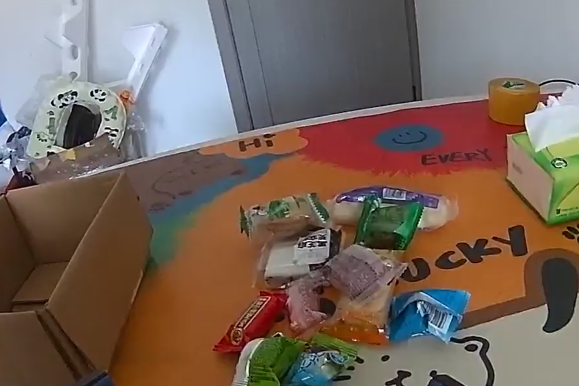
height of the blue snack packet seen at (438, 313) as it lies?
I'd say 0.034 metres.

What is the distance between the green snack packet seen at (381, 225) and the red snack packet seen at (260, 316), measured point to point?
Roughly 0.141 metres in a straight line.

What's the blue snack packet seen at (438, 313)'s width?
That'd be about 0.032 metres.

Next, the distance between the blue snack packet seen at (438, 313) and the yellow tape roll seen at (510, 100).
Best guess: 0.438 metres.

